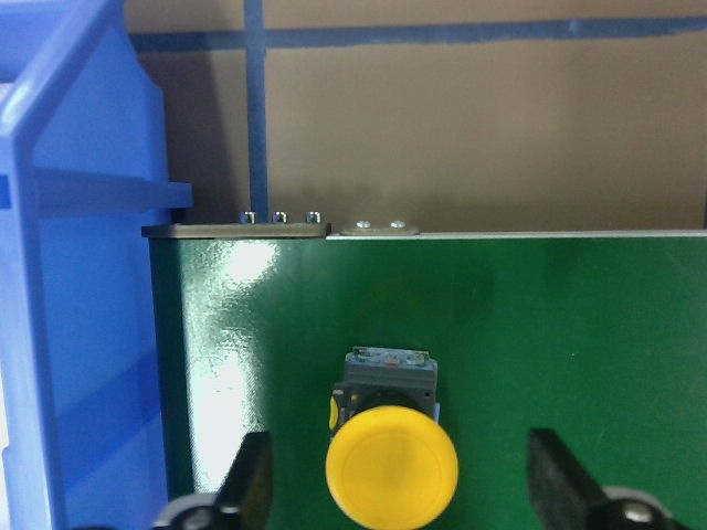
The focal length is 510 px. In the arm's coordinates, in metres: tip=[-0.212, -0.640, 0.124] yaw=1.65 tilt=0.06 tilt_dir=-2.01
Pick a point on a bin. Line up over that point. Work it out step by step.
Bin: at (82, 135)
Spot straight below the gripper: (396, 446)
Error right in the image ≈ -0.113 m
Error up in the image ≈ 0.105 m
Image right, in the arm's axes = (cos(yaw), sin(yaw)) = (cos(1.65), sin(1.65)) = (-0.079, 0.997)
Image up, in the arm's axes = (-sin(yaw), cos(yaw)) = (-0.997, -0.079)
Move = error right × image right + error up × image up = -0.113 × (-0.079, 0.997) + 0.105 × (-0.997, -0.079) = (-0.096, -0.121) m
Target = tip + move = (-0.212, -0.640) + (-0.096, -0.121) = (-0.308, -0.761) m
Length of the move = √((-0.096)² + (-0.121)²) = 0.154 m
Lined up already (within 0.02 m)? 0.154 ≥ 0.02, so no
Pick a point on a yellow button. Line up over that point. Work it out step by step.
Yellow button: at (391, 458)
Spot straight below the gripper: (396, 446)
Error right in the image ≈ -0.001 m
Error up in the image ≈ -0.005 m
Image right, in the arm's axes = (cos(yaw), sin(yaw)) = (cos(1.65), sin(1.65)) = (-0.079, 0.997)
Image up, in the arm's axes = (-sin(yaw), cos(yaw)) = (-0.997, -0.079)
Move = error right × image right + error up × image up = -0.001 × (-0.079, 0.997) + (-0.005) × (-0.997, -0.079) = (0.005, -0.001) m
Target = tip + move = (-0.212, -0.640) + (0.005, -0.001) = (-0.207, -0.641) m
Length of the move = √(0.005² + (-0.001)²) = 0.005 m
Lined up already (within 0.02 m)? 0.005 < 0.02, so yes
